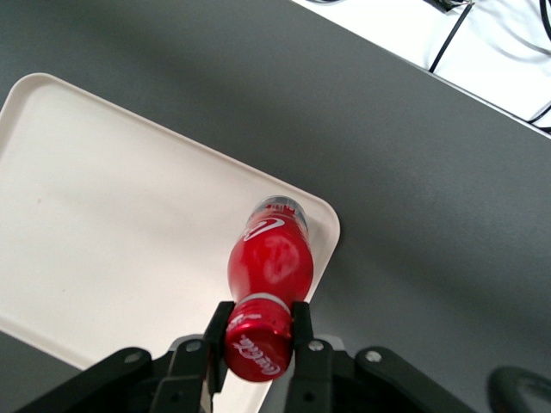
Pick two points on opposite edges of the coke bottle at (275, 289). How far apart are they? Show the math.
Physical span ≈ 4.0 cm
Edges: (230, 287), (308, 291)
Span in pixels = √((308 - 230)² + (291 - 287)²) = 78 px
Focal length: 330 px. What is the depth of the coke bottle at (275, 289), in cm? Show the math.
Depth = focal length · physical span / span in pixels = 330 · 4.0 / 78 = 16.9 cm
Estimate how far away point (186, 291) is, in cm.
34.9
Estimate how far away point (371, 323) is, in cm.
34.7
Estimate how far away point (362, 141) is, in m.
0.35
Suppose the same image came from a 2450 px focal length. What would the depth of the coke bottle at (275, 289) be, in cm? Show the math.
Depth = focal length · physical span / span in pixels = 2450 · 4.0 / 78 = 125.6 cm
